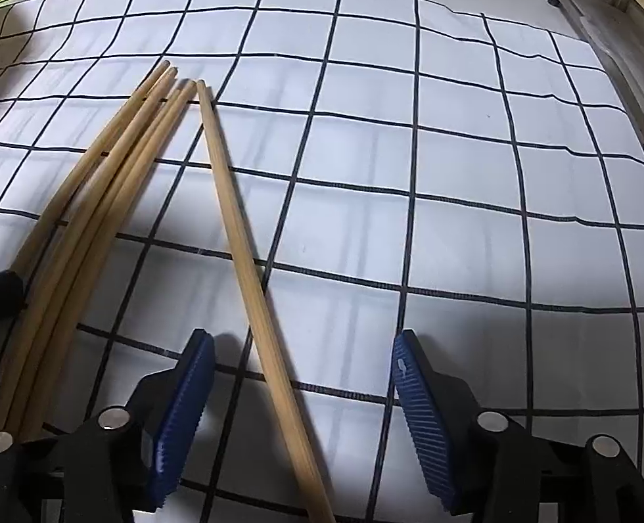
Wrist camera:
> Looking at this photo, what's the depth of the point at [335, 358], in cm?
12.4 cm
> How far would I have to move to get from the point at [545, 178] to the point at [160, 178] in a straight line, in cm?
16.4 cm
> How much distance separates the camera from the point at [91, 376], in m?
0.117 m
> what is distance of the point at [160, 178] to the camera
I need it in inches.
6.1 in
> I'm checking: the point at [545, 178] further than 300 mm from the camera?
no
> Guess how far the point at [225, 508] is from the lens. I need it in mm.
101 mm
